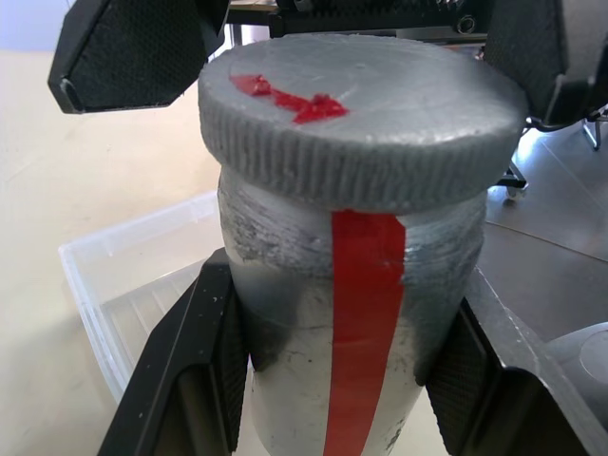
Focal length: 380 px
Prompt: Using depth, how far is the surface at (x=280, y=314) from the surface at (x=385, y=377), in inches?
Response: 0.9 inches.

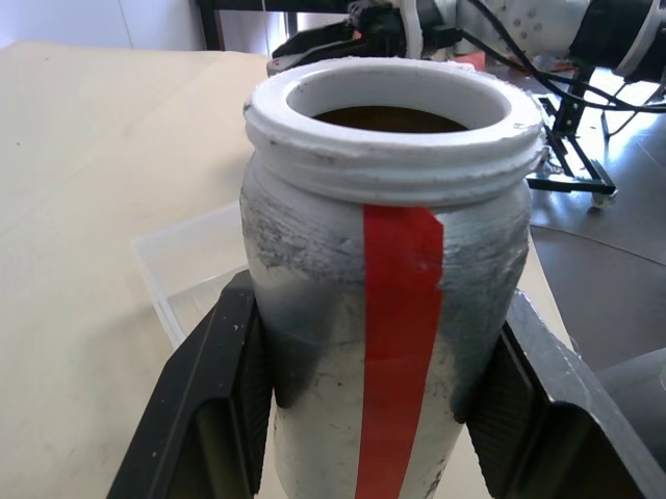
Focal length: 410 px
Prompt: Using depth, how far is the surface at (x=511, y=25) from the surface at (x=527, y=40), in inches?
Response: 0.7 inches.

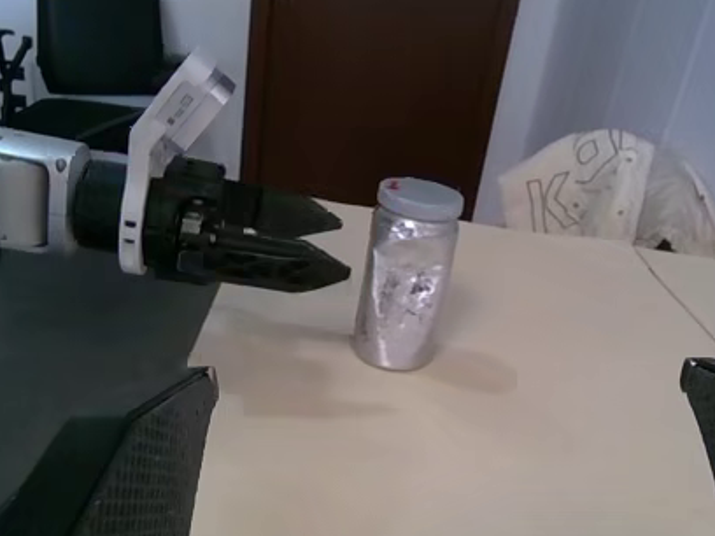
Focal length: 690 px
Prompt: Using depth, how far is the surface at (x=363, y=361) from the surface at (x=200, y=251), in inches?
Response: 5.5 inches.

